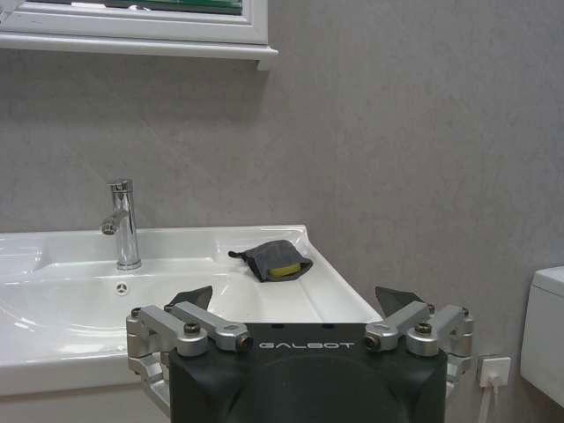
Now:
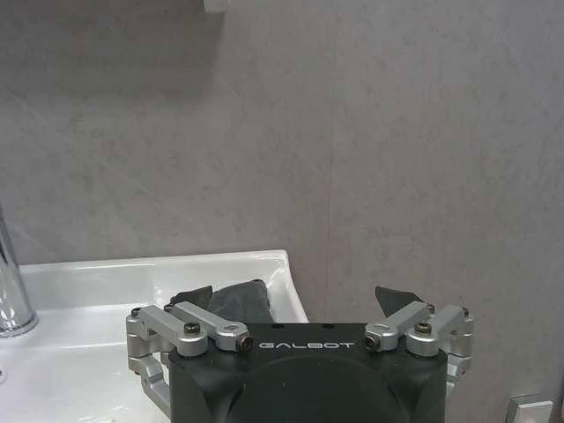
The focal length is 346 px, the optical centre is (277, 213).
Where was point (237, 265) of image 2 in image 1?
[272, 233]
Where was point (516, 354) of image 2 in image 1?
[480, 318]
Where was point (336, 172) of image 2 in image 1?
[338, 172]
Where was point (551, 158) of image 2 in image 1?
[489, 166]
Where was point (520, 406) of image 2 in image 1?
[484, 360]
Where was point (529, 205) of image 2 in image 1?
[477, 200]
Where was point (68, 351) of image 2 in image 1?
[166, 276]
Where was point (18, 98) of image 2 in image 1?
[141, 120]
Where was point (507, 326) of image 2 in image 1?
[470, 294]
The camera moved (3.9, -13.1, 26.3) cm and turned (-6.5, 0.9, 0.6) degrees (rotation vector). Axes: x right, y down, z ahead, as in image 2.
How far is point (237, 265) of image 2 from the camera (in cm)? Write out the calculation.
Same point in image 1: (272, 233)
Lens distortion: small
Without the rotation = (272, 233) rotated by (6.5, -0.9, -0.6) degrees = (267, 194)
Disparity in y = 194 - 265 = -71 px
Pixels from centre = 194 - 213 = -19 px
Depth = (focal length × move down - pixels from centre × move ahead) / disparity = (346 × (-13.1) - (-19) × 26.3) / (-71) = (-4532.6 - (-499.7)) / (-71) = -4032.9 / (-71) = 56.8 cm
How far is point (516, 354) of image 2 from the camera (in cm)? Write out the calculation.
Same point in image 1: (480, 318)
Lens distortion: small
Without the rotation = (480, 318) rotated by (6.5, -0.9, -0.6) degrees = (468, 274)
Disparity in y = 274 - 354 = -80 px
Pixels from centre = 274 - 213 = 61 px
Depth = (focal length × move down - pixels from centre × move ahead) / disparity = (346 × (-13.1) - 61 × 26.3) / (-80) = (-4532.6 - 1604.3) / (-80) = -6136.9 / (-80) = 76.7 cm
